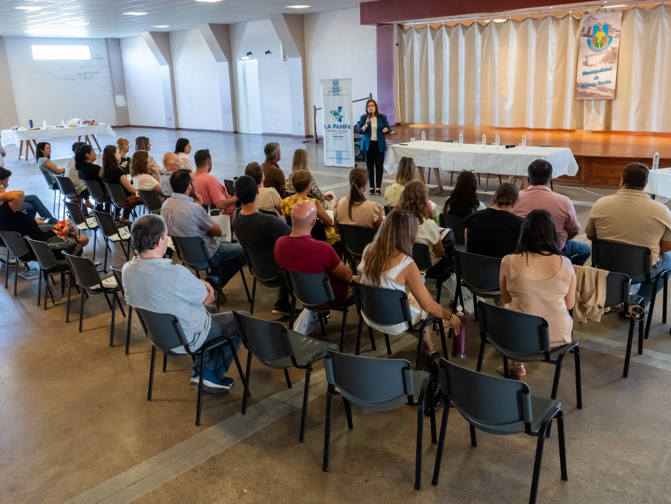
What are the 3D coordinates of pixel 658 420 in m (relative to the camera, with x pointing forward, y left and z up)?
(3.10, -1.77, -0.92)

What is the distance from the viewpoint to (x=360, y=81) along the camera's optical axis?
1497 cm

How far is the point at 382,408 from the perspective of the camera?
2.68 m

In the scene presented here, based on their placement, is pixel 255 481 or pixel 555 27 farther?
pixel 555 27

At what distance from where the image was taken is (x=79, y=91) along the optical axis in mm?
21461

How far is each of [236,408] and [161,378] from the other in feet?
2.34

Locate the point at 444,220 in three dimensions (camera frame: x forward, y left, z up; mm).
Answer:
(4934, -943, 273)

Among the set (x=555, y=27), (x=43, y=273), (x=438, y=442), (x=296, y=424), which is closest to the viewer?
(x=438, y=442)

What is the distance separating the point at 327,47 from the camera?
1546 cm

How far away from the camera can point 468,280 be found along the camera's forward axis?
4016mm

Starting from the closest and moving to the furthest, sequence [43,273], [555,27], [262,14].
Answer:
[43,273]
[555,27]
[262,14]

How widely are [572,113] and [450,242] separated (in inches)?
348

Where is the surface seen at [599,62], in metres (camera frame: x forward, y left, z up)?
(11.23, -5.24, 3.76)

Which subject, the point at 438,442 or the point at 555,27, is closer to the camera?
the point at 438,442

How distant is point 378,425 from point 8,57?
849 inches

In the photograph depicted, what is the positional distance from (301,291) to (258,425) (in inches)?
35.7

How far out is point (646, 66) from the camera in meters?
10.8

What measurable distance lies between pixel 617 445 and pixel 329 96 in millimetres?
9020

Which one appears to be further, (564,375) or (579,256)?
(579,256)

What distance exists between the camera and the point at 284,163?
39.9ft

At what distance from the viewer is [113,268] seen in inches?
157

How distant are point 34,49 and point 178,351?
20.9m

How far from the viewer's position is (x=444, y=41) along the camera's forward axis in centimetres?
1323
